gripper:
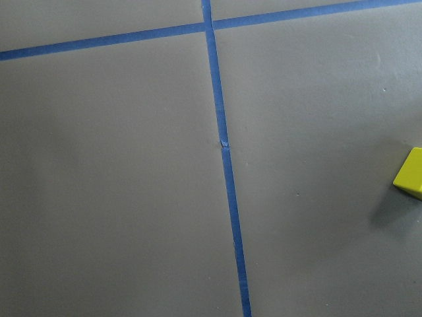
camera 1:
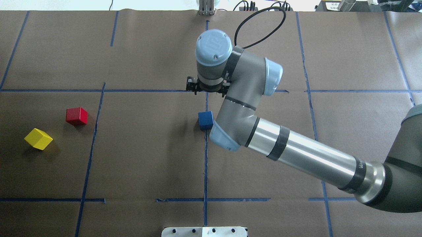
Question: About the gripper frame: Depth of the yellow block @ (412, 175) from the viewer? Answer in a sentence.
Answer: It's about 0.332 meters away.

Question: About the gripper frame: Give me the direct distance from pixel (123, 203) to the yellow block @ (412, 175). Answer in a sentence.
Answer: My estimate is 0.322 meters.

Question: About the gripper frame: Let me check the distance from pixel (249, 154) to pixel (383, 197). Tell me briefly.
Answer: ~0.165 meters

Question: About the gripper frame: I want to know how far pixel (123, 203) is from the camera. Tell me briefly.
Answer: Around 0.355 meters.

